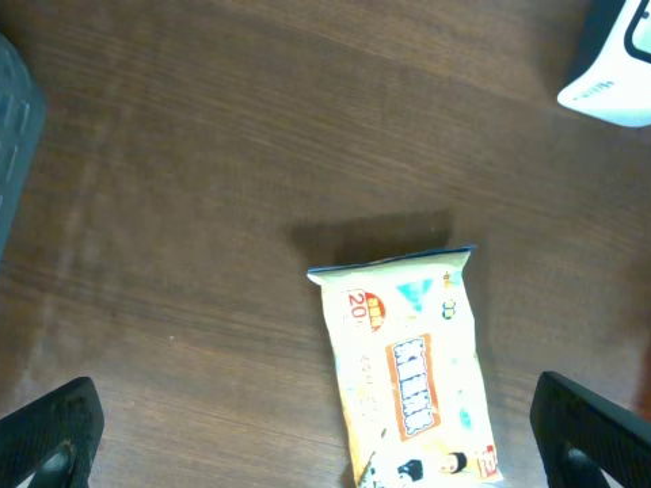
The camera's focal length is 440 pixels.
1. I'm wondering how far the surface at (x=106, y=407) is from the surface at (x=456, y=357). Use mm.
~296 mm
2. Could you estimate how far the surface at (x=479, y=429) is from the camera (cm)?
About 37 cm.
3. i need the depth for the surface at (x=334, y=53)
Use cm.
About 38 cm from the camera.
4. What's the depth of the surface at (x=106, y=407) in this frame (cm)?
Its depth is about 37 cm.
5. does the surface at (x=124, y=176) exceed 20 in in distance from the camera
No.
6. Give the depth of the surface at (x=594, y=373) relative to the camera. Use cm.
41 cm from the camera.
